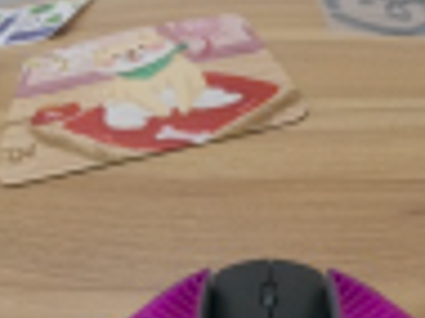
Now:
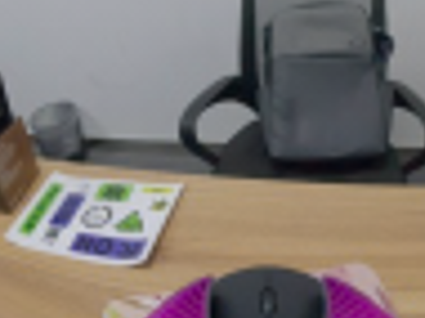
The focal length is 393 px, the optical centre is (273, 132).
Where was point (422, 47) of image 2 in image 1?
out of view
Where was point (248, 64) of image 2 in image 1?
out of view
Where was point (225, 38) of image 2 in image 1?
out of view
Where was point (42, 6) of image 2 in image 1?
out of view
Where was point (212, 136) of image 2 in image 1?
hidden
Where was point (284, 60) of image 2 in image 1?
out of view
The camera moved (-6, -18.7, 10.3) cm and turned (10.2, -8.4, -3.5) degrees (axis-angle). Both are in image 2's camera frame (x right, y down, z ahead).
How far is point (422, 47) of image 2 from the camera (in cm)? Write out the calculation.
In image 1: out of view, so can't triangulate
Depth: about 150.3 cm
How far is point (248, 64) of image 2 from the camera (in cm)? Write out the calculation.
In image 1: out of view, so can't triangulate
Depth: about 112.4 cm
